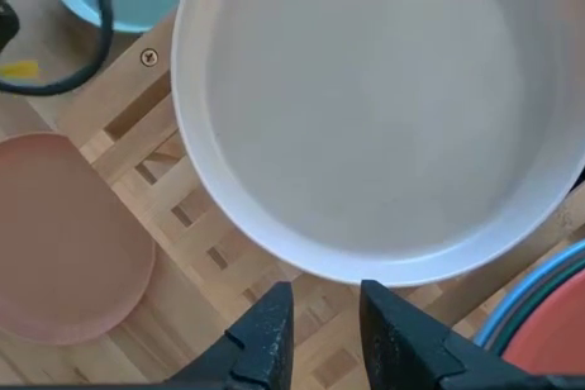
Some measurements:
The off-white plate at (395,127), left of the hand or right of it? right
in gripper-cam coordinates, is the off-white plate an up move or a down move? up
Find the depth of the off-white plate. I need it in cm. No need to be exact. 20
